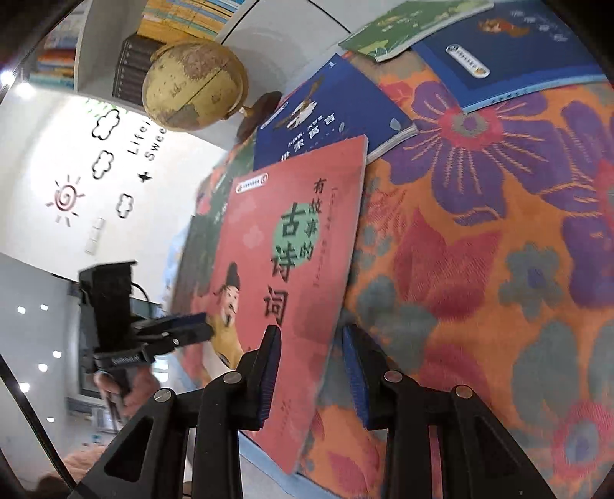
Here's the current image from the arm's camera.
Question: In terms of depth, which comes first from the camera: point column 491, row 141 or point column 112, row 313?
Answer: point column 491, row 141

Question: Compared with point column 476, row 242, is point column 320, row 341 farther from the camera?
Answer: yes

Question: Is point column 296, row 245 more distant from the camera than 9.6 in?
Answer: no

